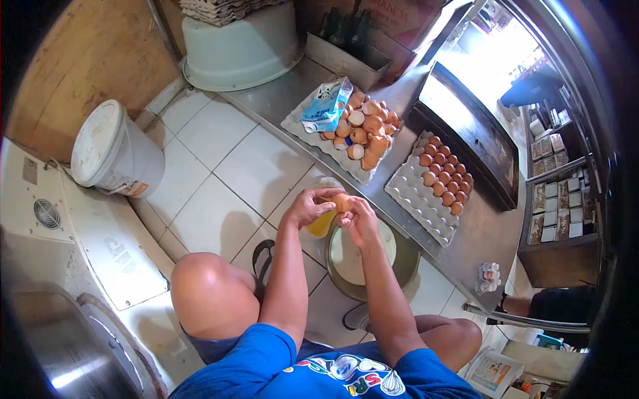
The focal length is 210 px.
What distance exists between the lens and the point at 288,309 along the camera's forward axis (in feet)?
1.156

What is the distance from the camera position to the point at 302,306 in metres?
0.374

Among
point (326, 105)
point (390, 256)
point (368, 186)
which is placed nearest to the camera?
point (326, 105)

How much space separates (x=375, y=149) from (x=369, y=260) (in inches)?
11.01

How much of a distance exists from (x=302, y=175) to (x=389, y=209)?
35.9 cm

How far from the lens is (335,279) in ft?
1.967

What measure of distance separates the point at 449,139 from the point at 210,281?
854 millimetres

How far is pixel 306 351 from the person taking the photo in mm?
391

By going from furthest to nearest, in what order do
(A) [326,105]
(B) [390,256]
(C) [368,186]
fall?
(B) [390,256], (C) [368,186], (A) [326,105]

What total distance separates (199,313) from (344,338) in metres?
0.671

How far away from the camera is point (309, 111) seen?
0.555m

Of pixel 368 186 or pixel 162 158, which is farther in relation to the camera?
pixel 162 158

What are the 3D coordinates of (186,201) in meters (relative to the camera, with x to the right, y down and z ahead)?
(-0.520, -0.014, 0.742)

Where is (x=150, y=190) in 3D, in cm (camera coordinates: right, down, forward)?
(-70.8, -6.2, 69.7)

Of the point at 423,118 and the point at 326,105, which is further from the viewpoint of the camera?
the point at 423,118

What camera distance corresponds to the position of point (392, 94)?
2.778ft

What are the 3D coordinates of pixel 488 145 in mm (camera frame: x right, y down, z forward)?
(852, -283, 669)

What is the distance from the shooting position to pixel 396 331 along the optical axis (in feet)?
1.084

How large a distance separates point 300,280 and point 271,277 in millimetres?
60

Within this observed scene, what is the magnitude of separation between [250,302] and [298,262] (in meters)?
0.136

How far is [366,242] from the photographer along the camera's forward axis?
461 mm

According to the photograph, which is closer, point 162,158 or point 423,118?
point 423,118

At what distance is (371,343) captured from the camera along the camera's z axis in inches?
17.41
